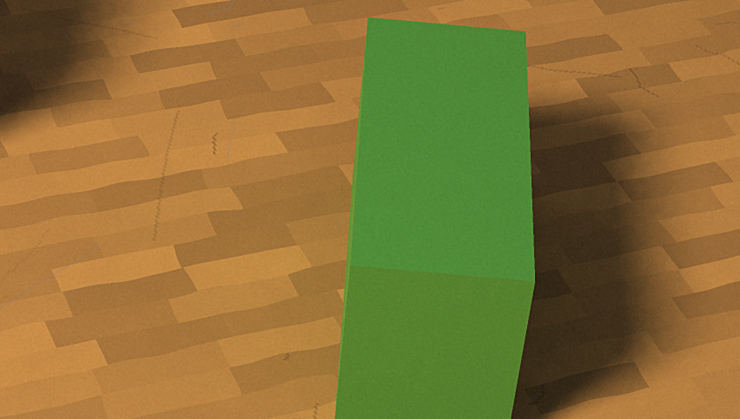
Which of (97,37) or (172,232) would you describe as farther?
(97,37)

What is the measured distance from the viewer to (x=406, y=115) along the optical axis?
50.2 centimetres

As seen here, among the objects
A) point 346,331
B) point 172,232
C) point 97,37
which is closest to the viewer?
point 346,331

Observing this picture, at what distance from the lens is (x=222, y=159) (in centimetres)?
56.8

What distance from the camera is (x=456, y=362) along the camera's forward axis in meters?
0.474

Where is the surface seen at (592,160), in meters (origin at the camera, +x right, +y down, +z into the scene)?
(0.064, -0.014, 0.582)

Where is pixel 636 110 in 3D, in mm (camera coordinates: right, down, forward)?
(80, -30, 603)

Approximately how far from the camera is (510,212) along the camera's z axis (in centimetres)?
47.5

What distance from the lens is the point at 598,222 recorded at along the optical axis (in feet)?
1.839

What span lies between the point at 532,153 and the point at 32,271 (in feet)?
0.493

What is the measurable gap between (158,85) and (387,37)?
0.094 m

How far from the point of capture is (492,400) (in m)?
0.481

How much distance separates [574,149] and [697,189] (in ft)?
0.123

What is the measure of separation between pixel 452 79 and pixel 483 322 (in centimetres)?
7.7

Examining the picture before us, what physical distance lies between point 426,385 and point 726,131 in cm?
16.4

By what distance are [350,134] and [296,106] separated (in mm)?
20

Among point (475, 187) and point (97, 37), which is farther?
point (97, 37)

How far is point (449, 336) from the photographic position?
469mm

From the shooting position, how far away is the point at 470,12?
2.088ft

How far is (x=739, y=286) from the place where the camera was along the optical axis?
0.544 meters

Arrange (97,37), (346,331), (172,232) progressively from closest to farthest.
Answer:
(346,331)
(172,232)
(97,37)

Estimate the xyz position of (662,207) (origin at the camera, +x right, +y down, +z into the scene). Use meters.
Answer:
(0.083, -0.001, 0.568)

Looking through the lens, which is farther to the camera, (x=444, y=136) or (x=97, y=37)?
(x=97, y=37)
